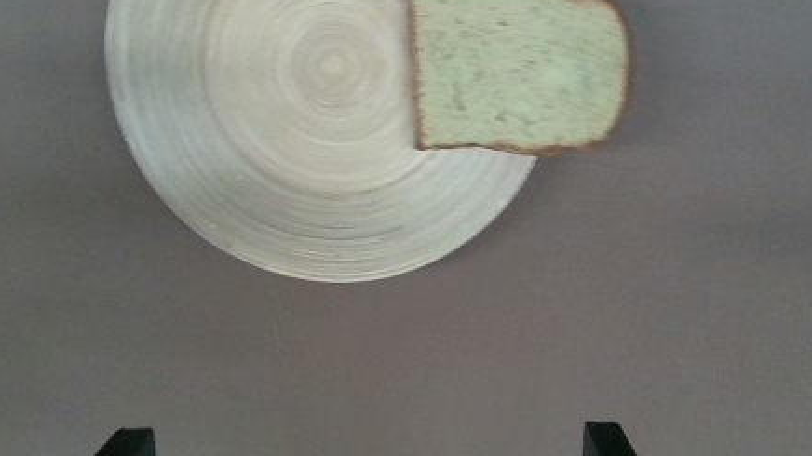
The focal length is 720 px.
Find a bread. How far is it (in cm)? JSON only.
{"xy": [518, 60], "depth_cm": 46.7}
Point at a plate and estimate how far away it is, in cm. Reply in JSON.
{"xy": [261, 69], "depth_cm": 51.7}
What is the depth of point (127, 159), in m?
0.553
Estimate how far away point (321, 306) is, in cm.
58.1
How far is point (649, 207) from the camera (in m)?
0.542
